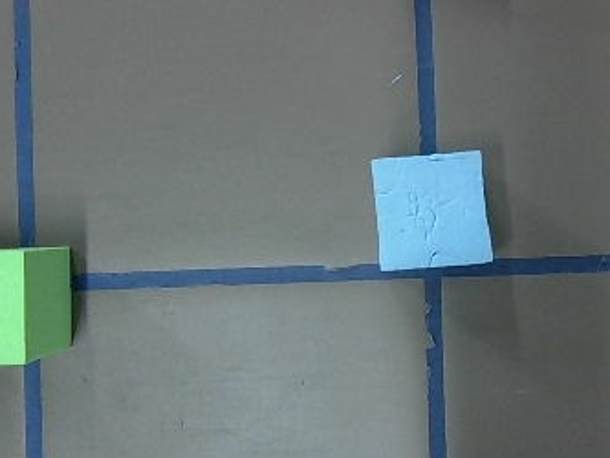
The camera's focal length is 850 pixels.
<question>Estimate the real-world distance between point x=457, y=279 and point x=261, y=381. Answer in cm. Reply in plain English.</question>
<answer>It comes to 13.2 cm.</answer>
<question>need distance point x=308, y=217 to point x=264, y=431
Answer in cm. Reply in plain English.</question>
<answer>~13.0 cm</answer>
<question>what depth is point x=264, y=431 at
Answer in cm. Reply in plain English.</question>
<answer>Roughly 51.4 cm from the viewpoint.</answer>
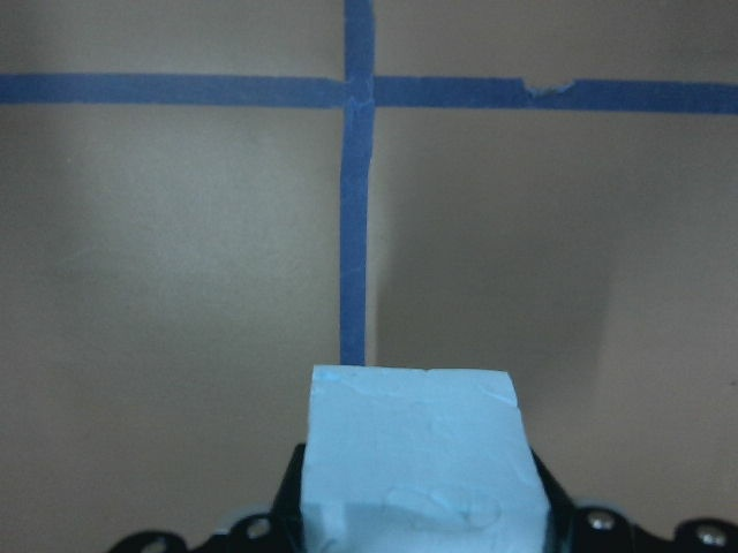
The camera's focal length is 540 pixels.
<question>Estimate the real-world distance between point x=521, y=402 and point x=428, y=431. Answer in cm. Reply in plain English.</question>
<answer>It comes to 8.7 cm.</answer>
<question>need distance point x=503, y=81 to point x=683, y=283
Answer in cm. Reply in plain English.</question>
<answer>~10.1 cm</answer>
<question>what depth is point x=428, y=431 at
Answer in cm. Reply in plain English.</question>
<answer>Roughly 14.7 cm from the viewpoint.</answer>
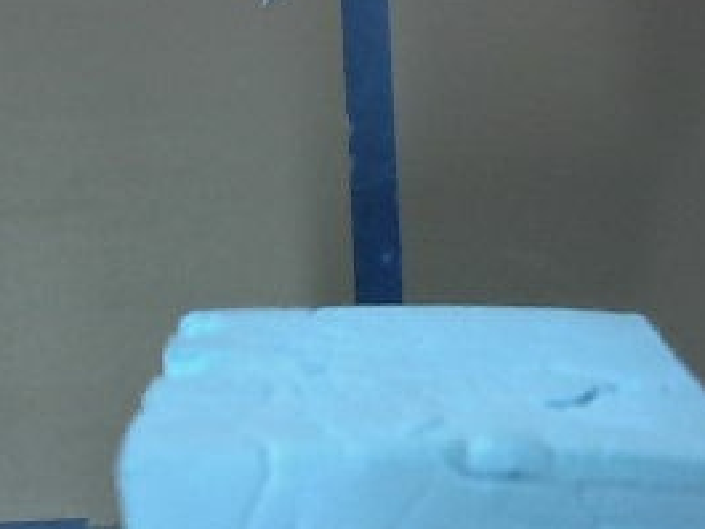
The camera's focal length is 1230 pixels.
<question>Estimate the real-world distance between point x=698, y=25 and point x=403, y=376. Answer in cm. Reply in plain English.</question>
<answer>It comes to 15.3 cm.</answer>
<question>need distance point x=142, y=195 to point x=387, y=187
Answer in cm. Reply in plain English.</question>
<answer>~5.1 cm</answer>
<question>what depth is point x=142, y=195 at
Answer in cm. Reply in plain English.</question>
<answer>Roughly 25.7 cm from the viewpoint.</answer>
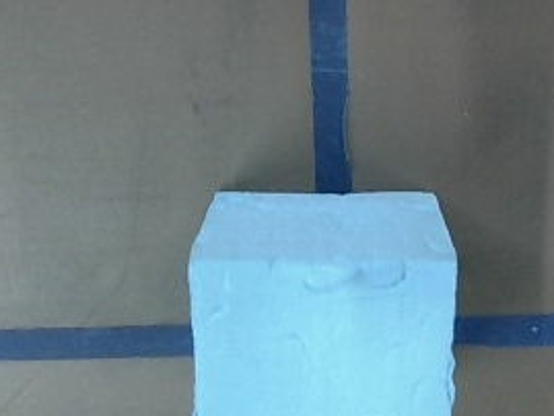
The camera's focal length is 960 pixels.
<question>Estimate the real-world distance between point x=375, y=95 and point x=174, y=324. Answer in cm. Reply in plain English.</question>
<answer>It comes to 8.8 cm.</answer>
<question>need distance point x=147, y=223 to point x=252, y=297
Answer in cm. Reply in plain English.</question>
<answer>~6.8 cm</answer>
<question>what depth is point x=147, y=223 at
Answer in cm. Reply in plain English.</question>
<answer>Roughly 27.0 cm from the viewpoint.</answer>
